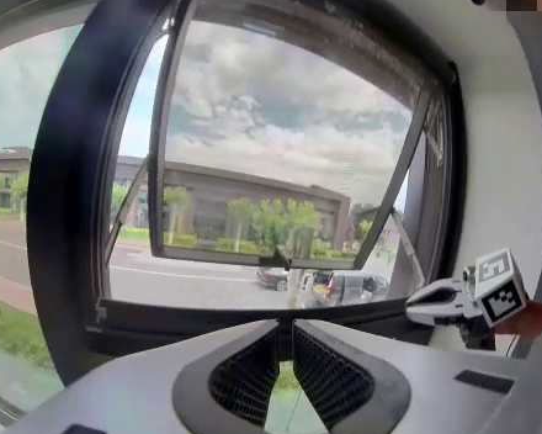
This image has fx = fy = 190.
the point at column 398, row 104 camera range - 48 centimeters
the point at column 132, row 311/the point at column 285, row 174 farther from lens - The point at column 285, row 174
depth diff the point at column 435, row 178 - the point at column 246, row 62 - 10 centimeters
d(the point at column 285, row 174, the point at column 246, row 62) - 31 centimeters
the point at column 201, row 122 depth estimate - 43 centimeters
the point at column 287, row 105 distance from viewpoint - 44 centimeters
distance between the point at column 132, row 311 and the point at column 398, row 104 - 87 centimeters
